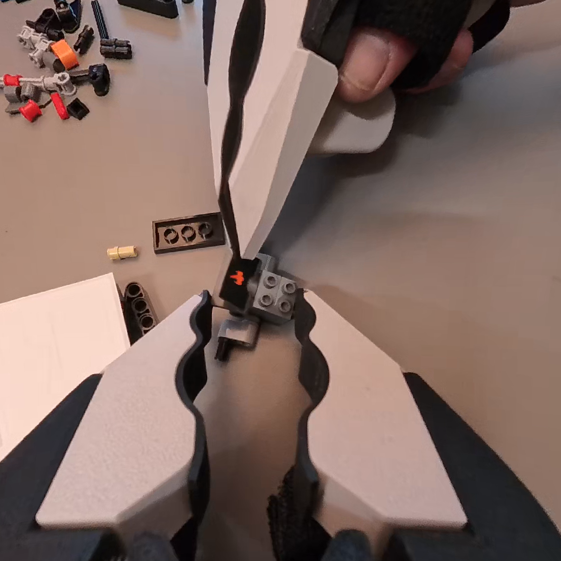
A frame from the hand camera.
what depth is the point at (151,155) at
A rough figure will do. 0.20 m
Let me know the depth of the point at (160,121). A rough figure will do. 0.21 m
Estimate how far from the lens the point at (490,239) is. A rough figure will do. 0.18 m
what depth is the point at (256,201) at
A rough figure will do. 0.13 m
